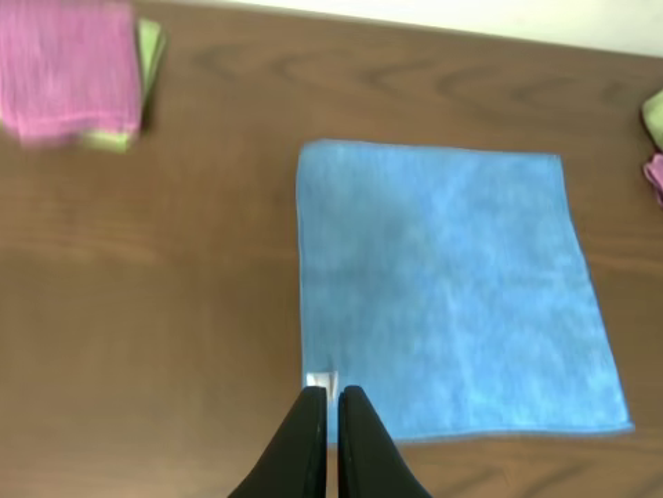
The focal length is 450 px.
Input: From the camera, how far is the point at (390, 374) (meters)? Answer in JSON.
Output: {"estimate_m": 0.390}
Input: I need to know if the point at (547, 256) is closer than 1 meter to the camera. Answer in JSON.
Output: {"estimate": true}
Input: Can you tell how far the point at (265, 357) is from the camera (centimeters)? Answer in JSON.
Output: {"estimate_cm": 38.3}
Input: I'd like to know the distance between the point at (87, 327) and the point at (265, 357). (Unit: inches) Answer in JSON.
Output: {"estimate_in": 5.9}
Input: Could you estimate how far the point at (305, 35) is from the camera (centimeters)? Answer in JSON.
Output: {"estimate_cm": 55.1}
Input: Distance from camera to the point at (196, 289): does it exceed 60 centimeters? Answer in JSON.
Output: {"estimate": false}
